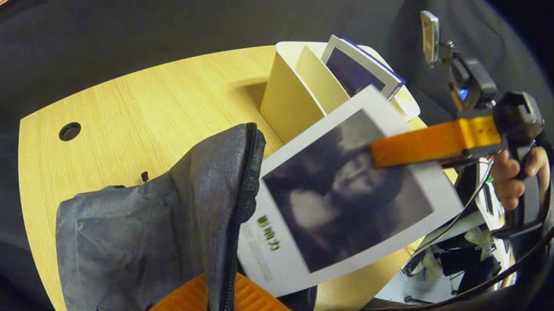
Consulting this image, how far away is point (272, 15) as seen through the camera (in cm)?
64.4

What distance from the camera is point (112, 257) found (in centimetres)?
23.4

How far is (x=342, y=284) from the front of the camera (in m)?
0.359

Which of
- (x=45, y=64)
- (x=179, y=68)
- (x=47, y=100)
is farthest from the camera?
(x=179, y=68)

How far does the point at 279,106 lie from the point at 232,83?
193mm

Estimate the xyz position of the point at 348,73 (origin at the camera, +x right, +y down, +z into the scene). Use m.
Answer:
(0.152, -0.186, 0.430)

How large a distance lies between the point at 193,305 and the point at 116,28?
582 millimetres

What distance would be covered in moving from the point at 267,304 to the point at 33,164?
20.82 inches

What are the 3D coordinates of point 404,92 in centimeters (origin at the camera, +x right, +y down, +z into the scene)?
(37.3, -20.5, 57.1)

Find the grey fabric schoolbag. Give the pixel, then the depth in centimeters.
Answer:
[160, 235], 28.0 centimeters

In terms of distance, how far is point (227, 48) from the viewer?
670 mm

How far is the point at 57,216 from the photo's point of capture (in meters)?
0.230

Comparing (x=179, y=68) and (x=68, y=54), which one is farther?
(x=179, y=68)

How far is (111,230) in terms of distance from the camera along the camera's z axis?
0.841ft

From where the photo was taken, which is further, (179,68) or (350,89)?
(179,68)

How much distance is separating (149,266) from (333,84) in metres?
0.475

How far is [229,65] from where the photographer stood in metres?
0.637

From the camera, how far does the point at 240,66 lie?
0.648 metres
